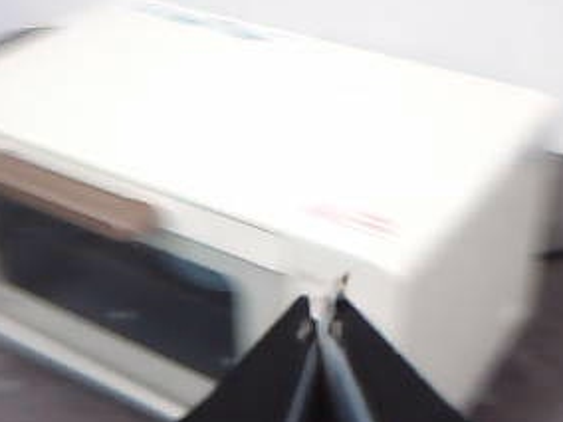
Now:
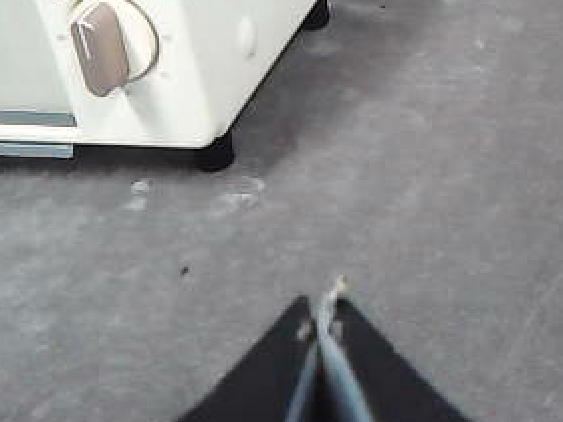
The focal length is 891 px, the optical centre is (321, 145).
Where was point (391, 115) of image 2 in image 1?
out of view
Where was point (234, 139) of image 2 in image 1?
out of view
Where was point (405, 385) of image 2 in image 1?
on the gripper
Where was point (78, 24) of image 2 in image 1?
out of view
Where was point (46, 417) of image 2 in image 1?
out of view
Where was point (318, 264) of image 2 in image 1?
out of view
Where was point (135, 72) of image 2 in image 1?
out of view
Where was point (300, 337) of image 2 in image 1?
on the gripper
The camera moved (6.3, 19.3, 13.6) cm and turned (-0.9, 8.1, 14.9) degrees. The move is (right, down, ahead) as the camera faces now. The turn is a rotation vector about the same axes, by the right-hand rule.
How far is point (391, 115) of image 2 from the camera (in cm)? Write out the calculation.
In image 1: out of view, so can't triangulate
Estimated depth ≈ 41.8 cm
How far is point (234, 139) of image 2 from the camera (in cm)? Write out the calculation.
In image 1: out of view, so can't triangulate
Estimated depth ≈ 42.2 cm
